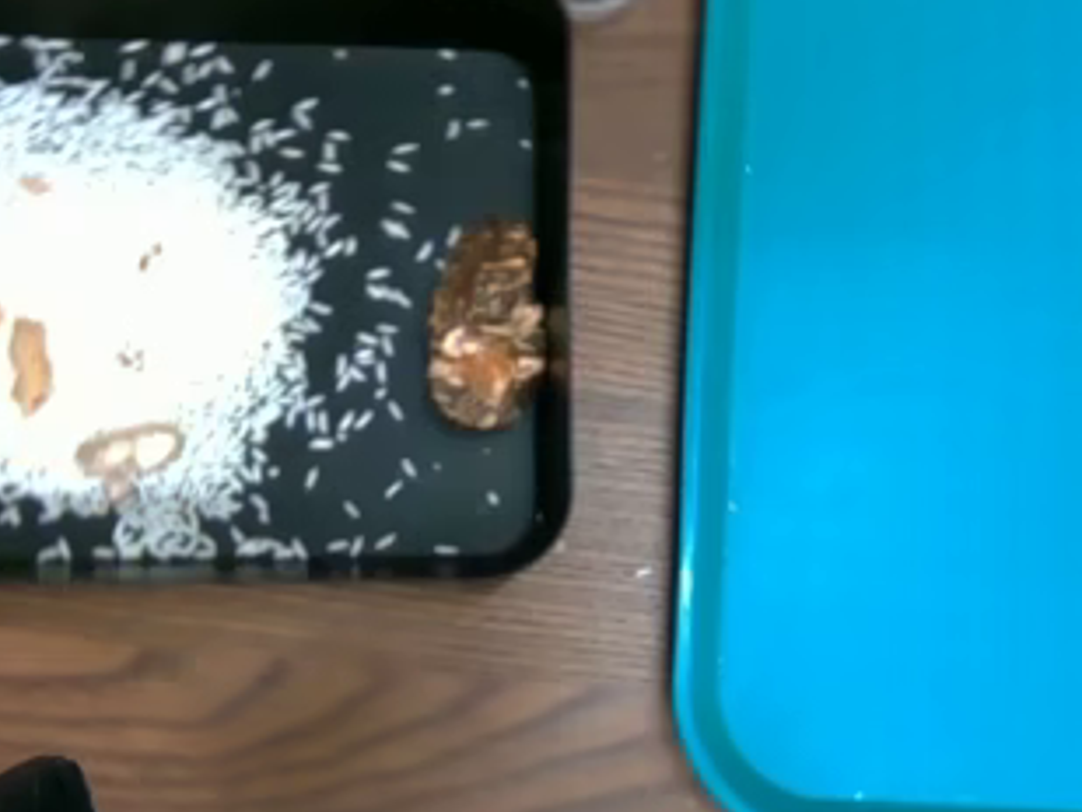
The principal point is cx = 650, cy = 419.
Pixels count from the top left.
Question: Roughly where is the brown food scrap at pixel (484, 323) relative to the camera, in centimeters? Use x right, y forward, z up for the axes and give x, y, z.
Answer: -4.8, 33.6, 2.8

